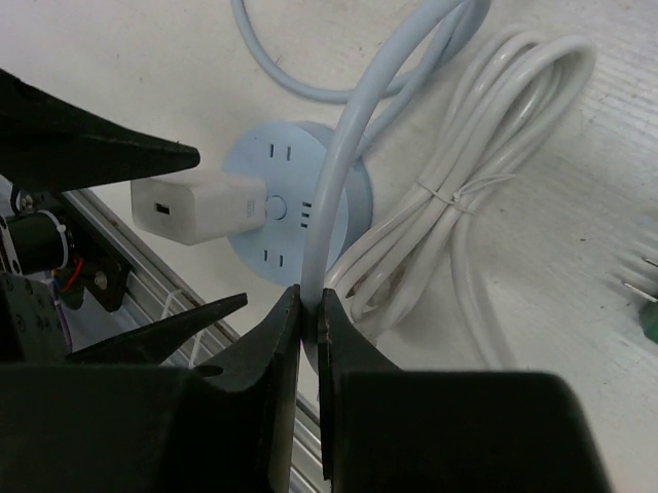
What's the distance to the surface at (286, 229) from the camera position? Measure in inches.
Roughly 9.6 in.

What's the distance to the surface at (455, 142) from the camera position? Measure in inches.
Roughly 7.4 in.

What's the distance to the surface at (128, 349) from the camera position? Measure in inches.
Roughly 5.4 in.

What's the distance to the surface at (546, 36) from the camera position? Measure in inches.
Roughly 7.0 in.

